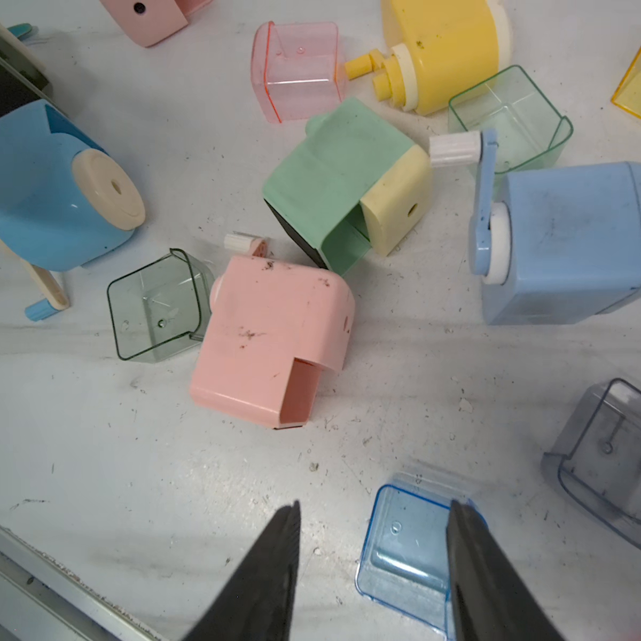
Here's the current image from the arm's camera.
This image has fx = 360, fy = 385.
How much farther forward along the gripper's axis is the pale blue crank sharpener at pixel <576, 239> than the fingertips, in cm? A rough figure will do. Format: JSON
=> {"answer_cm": 8}
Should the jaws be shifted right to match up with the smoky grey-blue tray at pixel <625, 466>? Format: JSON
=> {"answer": true}
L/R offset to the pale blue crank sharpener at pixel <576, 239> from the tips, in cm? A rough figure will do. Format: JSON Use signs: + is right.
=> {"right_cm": 8}
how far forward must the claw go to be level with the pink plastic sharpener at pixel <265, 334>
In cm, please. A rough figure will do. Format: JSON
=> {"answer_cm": 9}
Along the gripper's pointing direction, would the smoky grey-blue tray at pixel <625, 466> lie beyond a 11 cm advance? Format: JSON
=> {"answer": false}
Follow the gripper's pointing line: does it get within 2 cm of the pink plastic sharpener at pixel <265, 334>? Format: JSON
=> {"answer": false}
